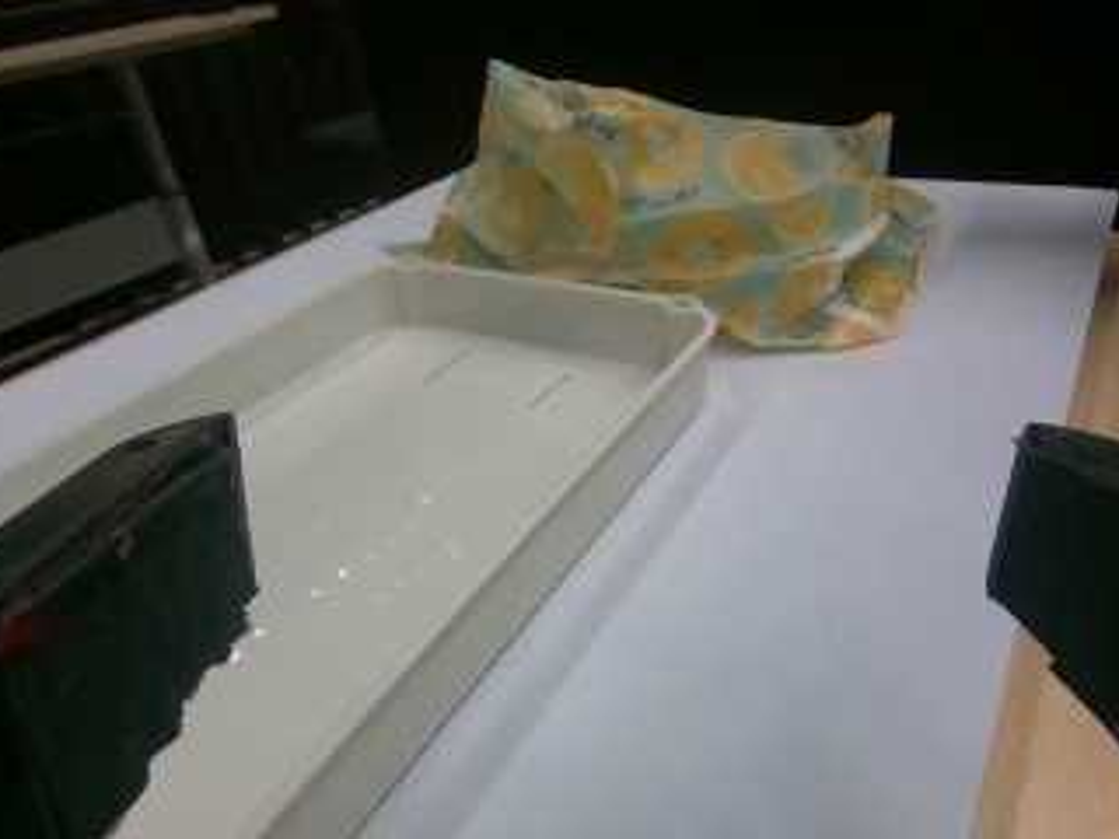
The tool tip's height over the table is 116 mm.
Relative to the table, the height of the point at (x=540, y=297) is 32 mm.
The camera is 185 mm above the table.
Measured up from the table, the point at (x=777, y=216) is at 62 mm.
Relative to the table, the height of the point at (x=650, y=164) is 87 mm.
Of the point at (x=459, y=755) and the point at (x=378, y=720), the point at (x=378, y=720) is higher.
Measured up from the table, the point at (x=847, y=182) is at 68 mm.
